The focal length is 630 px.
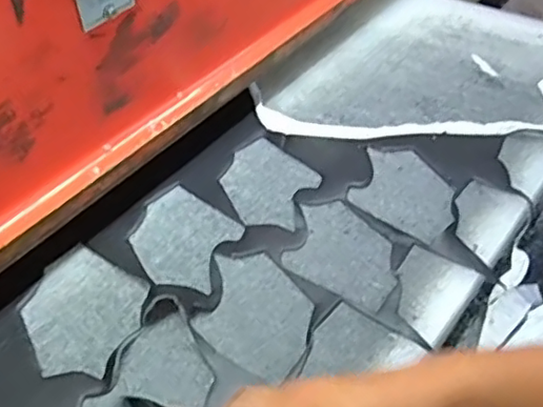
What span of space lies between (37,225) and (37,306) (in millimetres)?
73

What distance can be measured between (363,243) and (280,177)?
0.127 m

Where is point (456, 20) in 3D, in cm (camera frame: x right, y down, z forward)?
(27.3, -27.1, 92.0)

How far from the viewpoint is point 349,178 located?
0.676 metres

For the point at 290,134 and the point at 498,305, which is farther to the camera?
the point at 290,134

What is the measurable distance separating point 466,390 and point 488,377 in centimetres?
1.4

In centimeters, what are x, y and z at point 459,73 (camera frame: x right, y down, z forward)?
(24.7, -17.2, 82.0)

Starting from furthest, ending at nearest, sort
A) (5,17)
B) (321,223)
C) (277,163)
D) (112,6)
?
1. (277,163)
2. (321,223)
3. (112,6)
4. (5,17)

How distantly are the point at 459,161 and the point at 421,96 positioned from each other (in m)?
0.128

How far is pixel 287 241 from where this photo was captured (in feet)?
2.021

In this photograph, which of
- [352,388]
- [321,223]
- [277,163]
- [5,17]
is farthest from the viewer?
[277,163]

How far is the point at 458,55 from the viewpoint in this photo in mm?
848

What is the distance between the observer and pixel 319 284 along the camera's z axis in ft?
1.903

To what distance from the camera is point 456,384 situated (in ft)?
1.131

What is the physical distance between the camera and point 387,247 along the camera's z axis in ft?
1.989

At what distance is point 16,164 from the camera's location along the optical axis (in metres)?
0.538

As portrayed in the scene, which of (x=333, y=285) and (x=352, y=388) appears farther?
(x=333, y=285)

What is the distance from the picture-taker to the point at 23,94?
521 millimetres

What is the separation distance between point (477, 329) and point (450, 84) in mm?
348

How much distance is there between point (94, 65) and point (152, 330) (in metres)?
0.243

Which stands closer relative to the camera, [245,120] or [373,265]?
[373,265]

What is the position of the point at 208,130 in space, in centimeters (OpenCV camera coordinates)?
(-7.4, -8.5, 73.3)

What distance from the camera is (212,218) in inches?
25.46
